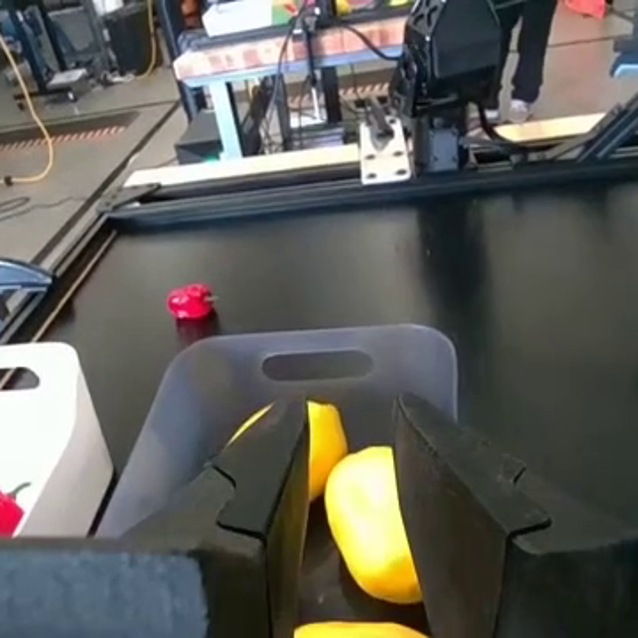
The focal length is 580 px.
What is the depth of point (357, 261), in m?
0.50
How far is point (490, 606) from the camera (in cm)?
6.3
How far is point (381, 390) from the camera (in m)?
0.30
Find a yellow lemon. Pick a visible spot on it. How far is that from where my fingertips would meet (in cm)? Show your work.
Where the fingertips would meet: at (356, 424), depth ~ 11.0 cm
Yellow lemon: at (364, 514), depth ~ 23.3 cm
Forward = object depth - fingertip depth = 23.3 - 11.0 = 12.3 cm
Right of the fingertips ~ 1.4 cm
Down from the fingertips ~ 5.8 cm
Straight-line distance = sqrt(forward**2 + right**2 + down**2) = sqrt(12.3**2 + 1.4**2 + 5.8**2) = 13.7 cm
